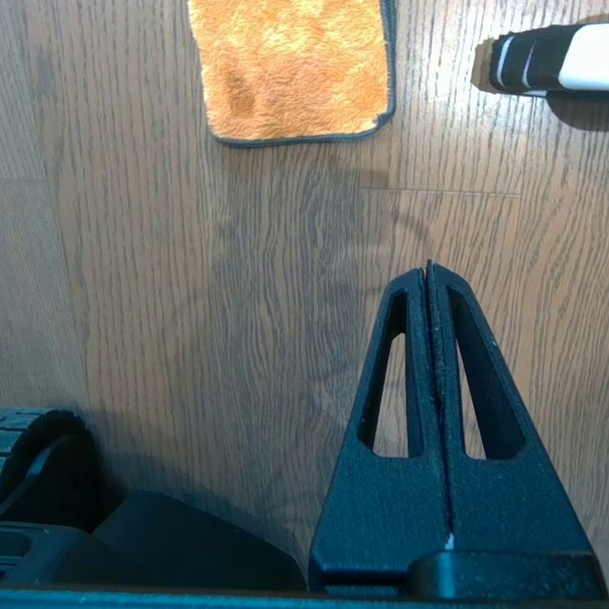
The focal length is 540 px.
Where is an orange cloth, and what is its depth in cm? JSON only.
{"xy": [291, 52], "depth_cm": 38.8}
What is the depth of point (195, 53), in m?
0.395
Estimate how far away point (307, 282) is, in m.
0.457
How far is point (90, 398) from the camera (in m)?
0.508
